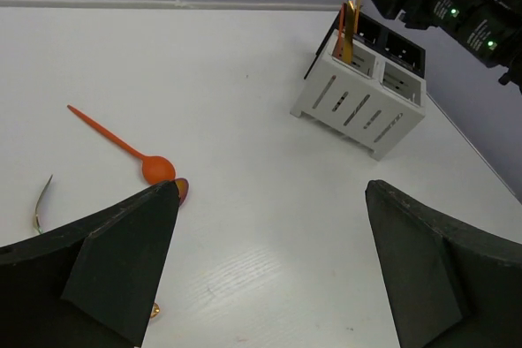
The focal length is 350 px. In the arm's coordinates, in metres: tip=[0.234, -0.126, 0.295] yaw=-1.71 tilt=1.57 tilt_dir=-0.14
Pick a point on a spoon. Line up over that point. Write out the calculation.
Spoon: pixel (157, 169)
Where the gripper would land: (178, 326)
Gap right in the image ≈ -0.061 m
Gap up in the image ≈ 0.175 m
Image right, in the arm's axes = (cos(yaw), sin(yaw)) = (cos(-1.71), sin(-1.71)) = (-0.139, -0.990)
Image up, in the arm's axes = (-sin(yaw), cos(yaw)) = (0.990, -0.139)
Move = gap right × image right + gap up × image up = -0.061 × (-0.139, -0.990) + 0.175 × (0.990, -0.139) = (0.182, 0.036) m
Goal = tip + move = (0.234, -0.126) + (0.182, 0.036) = (0.416, -0.090) m
Length of the move = √(0.182² + 0.036²) = 0.186 m
Lined up already (within 0.02 m)? 0.186 ≥ 0.02, so no
